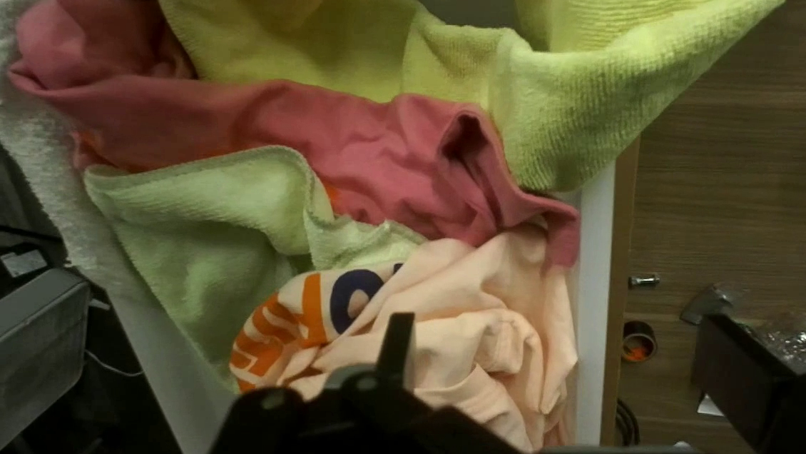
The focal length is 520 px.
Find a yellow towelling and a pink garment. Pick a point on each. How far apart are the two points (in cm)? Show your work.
Yellow towelling: pixel (591, 100), depth: about 18.1 cm
Pink garment: pixel (285, 121), depth: about 27.1 cm
Gap across the image: about 13.7 cm
Depth gap = 27.1 - 18.1 = 9.0 cm
Total distance = sqrt(gap across the image^2 + depth gap^2) = sqrt(13.7^2 + 9.0^2) = 16.4 cm
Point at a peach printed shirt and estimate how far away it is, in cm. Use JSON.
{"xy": [492, 342], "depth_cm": 24.9}
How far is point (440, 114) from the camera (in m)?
0.253
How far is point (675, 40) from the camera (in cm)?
16.7
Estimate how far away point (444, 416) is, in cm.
9.5
